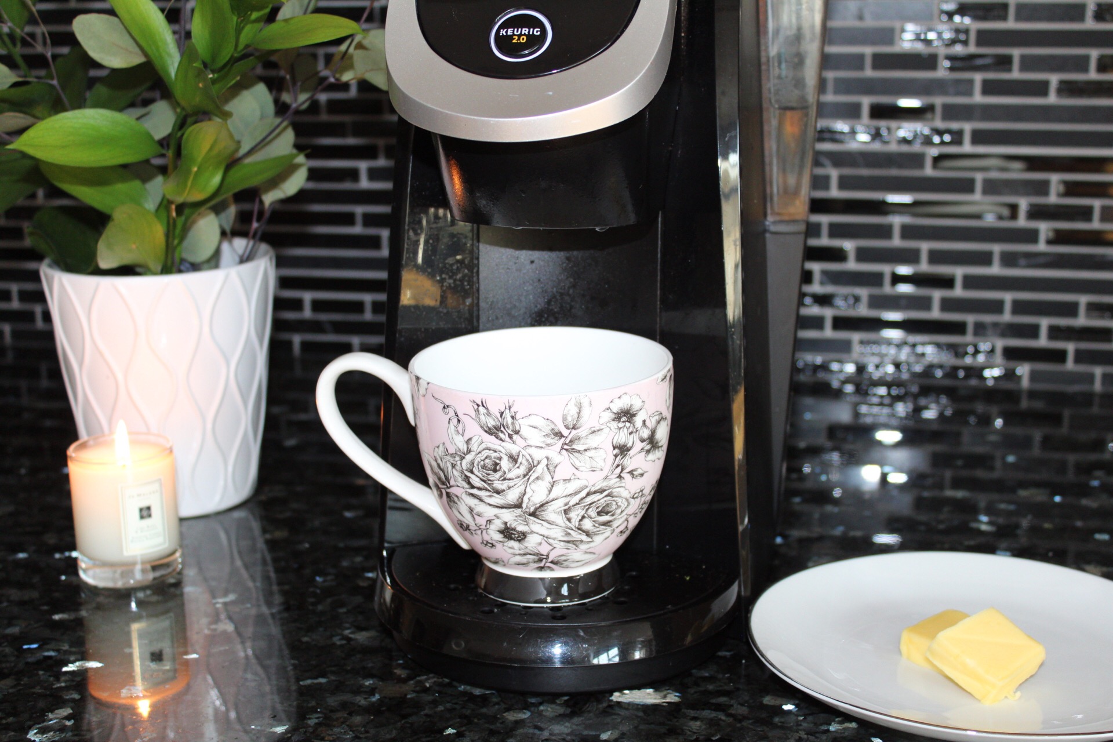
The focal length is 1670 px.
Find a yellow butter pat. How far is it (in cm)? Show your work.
Position in the image: (986, 655)
Endpoints: (928, 646), (1040, 664)
Apparent size = √((1040 − 928)² + (664 − 646)²) = 113 px
Real size ≈ 4.5 cm
Distance = focal length × real size / apparent size = 1670 × 4.5 / 113 = 66.5 cm
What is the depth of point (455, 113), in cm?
63.9
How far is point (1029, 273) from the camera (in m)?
1.137
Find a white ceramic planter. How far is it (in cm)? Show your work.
Position in the image: (173, 364)
Endpoints: (48, 261), (257, 475)
Apparent size = √((257 − 48)² + (475 − 261)²) = 299 px
Real size ≈ 15.4 cm
Distance = focal length × real size / apparent size = 1670 × 15.4 / 299 = 86.0 cm
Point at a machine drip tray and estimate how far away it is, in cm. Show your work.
Position in the image: (552, 636)
Endpoints: (375, 610), (726, 626)
Apparent size = √((726 − 375)² + (626 − 610)²) = 351 px
Real size ≈ 14.7 cm
Distance = focal length × real size / apparent size = 1670 × 14.7 / 351 = 69.9 cm
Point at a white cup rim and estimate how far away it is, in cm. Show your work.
Position in the image: (524, 354)
Endpoints: (408, 367), (671, 358)
Apparent size = √((671 − 408)² + (367 − 358)²) = 263 px
Real size ≈ 11.5 cm
Distance = focal length × real size / apparent size = 1670 × 11.5 / 263 = 73.0 cm
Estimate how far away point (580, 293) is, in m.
0.754
